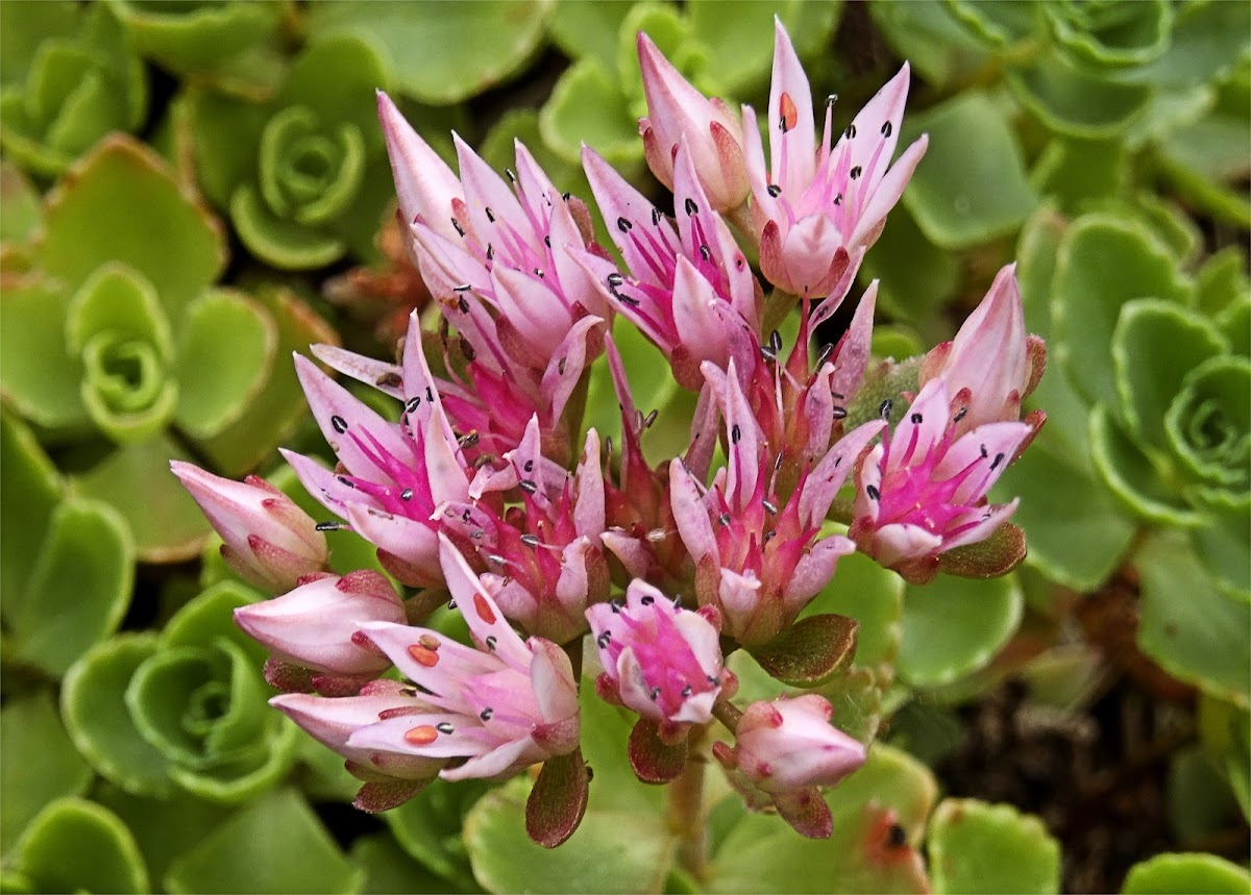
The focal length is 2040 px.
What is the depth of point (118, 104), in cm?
16.5
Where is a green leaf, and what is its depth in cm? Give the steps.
Position in the image: (1102, 293)
Endpoints: (1077, 390), (1125, 223)
Size in pixels = sqrt((1125 - 1077)^2 + (390 - 223)^2) = 174 px
Physical size ≈ 1.3 cm
Depth = focal length * physical size / size in pixels = 2040 * 1.3 / 174 = 15.2 cm
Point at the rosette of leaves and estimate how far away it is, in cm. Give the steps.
Position in the image: (181, 706)
Endpoints: (62, 694), (294, 729)
Size in pixels = sqrt((294 - 62)^2 + (729 - 694)^2) = 235 px
Physical size ≈ 1.6 cm
Depth = focal length * physical size / size in pixels = 2040 * 1.6 / 235 = 13.9 cm
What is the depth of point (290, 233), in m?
0.165
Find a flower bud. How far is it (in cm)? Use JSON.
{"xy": [325, 623], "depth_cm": 10.7}
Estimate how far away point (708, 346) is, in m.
0.110
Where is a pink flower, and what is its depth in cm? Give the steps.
Position in the image: (503, 279)
Endpoints: (383, 94), (556, 424)
Size in pixels = sqrt((556 - 383)^2 + (424 - 94)^2) = 373 px
Physical size ≈ 2.0 cm
Depth = focal length * physical size / size in pixels = 2040 * 2.0 / 373 = 10.9 cm
